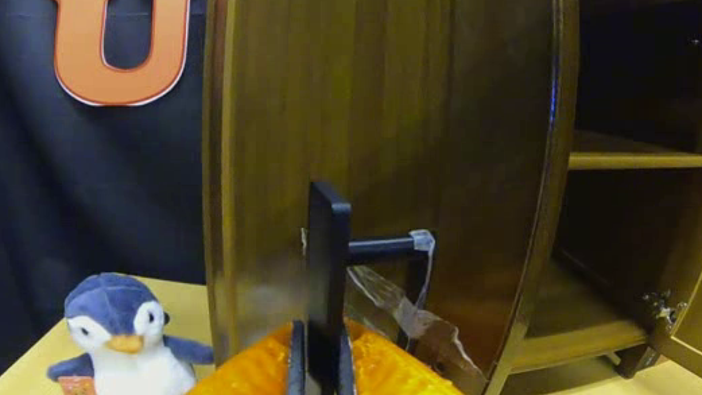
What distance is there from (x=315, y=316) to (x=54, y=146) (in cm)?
81.1

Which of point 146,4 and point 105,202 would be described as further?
point 105,202

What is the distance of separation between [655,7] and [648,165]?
278mm

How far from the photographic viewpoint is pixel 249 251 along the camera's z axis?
12.48 inches

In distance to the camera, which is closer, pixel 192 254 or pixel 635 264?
pixel 635 264

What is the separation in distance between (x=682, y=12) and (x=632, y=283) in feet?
1.38

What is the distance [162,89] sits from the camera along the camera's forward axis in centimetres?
69.5

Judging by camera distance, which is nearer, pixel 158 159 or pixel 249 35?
pixel 249 35

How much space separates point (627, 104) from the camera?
1.744ft

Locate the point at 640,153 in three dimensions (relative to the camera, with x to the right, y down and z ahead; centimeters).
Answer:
(31.2, -4.1, 38.7)

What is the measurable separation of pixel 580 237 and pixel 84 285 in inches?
28.86

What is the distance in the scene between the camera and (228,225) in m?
0.34

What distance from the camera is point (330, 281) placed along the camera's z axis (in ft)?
0.40

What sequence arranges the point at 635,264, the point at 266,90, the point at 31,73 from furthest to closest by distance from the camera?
the point at 31,73 > the point at 635,264 > the point at 266,90

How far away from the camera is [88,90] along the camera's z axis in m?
0.67

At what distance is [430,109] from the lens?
0.544 ft

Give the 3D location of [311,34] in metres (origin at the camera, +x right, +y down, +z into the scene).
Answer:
(-0.021, -0.101, 0.219)

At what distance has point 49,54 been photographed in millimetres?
636

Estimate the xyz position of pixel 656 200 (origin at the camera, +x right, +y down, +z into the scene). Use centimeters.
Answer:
(41.3, 2.2, 47.9)

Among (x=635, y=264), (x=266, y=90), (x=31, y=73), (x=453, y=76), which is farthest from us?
(x=31, y=73)

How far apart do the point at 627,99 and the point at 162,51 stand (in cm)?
77.8

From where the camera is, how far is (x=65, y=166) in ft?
2.33

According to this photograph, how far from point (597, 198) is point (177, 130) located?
742mm
